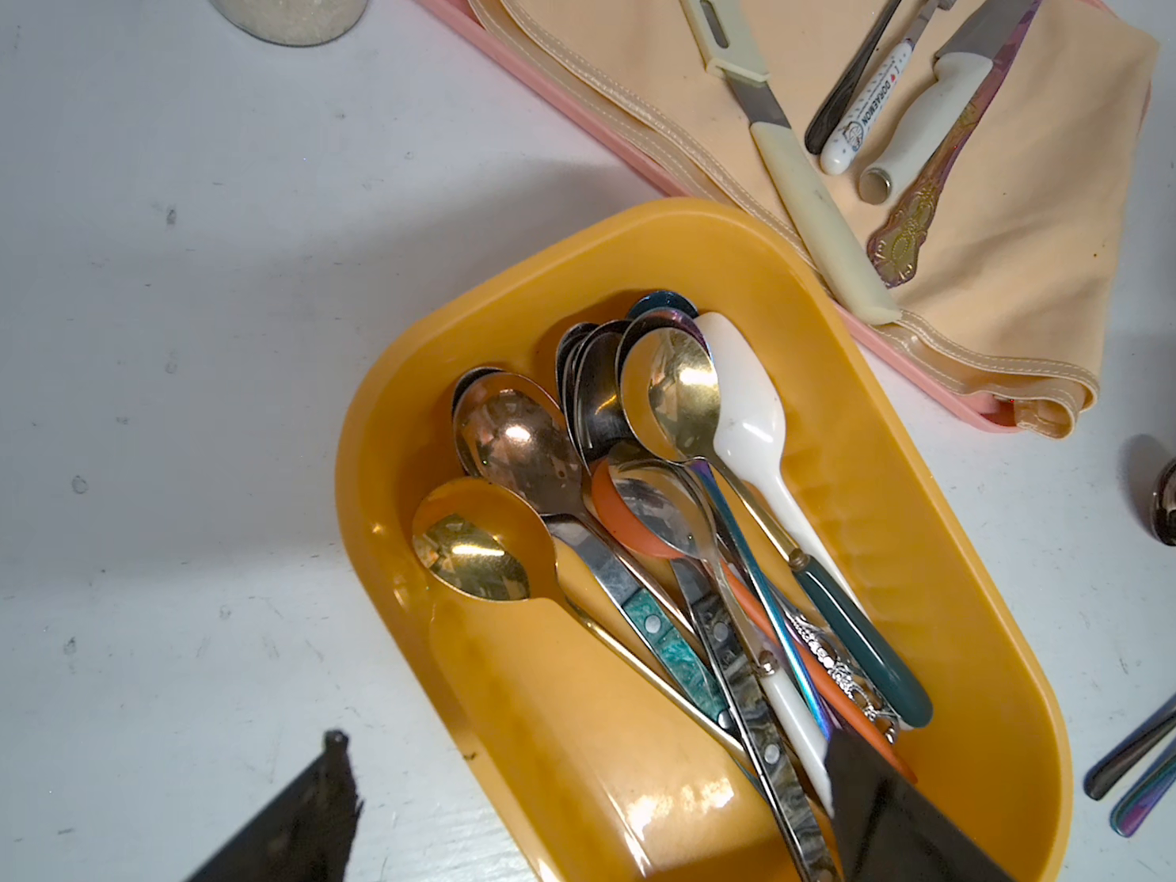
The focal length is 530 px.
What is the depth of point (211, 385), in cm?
19.0
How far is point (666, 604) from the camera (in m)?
0.207
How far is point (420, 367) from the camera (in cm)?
15.1
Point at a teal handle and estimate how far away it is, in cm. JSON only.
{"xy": [883, 667], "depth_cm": 21.5}
